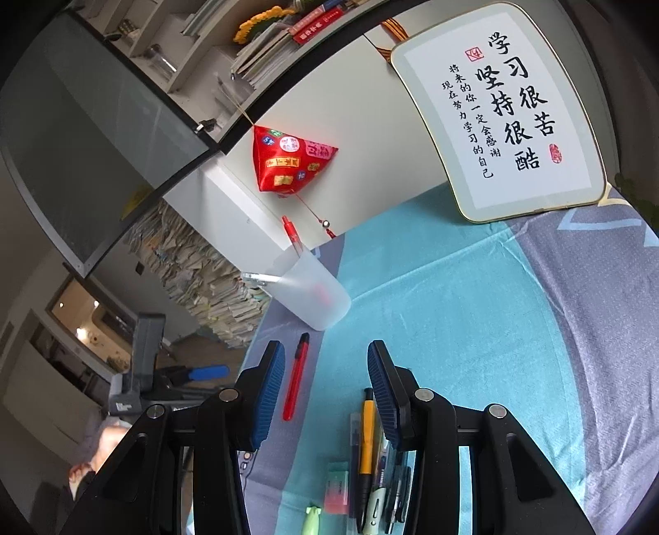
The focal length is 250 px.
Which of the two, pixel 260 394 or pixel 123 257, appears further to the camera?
pixel 123 257

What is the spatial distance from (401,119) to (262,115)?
1.099 feet

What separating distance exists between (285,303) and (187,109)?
27.97 inches

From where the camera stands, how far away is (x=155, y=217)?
110.4 cm

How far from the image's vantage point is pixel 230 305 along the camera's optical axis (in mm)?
1291

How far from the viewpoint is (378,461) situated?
0.155 metres

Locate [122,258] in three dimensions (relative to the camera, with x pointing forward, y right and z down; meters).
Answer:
(1.929, -2.055, -0.231)

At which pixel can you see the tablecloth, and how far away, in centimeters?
(474, 329), 18.4 centimeters

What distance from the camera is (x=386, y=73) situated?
392 millimetres

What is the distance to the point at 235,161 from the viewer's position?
2.078ft

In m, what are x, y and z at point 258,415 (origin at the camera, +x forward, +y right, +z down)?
(0.072, -0.022, 0.043)

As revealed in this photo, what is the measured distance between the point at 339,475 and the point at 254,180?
0.712 metres

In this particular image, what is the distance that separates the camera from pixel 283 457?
0.217 m

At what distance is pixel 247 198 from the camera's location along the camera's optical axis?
2.316 feet

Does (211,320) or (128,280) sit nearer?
(211,320)

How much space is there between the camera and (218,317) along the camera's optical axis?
4.820 feet

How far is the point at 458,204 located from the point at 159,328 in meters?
0.344

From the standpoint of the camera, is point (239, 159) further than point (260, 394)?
Yes
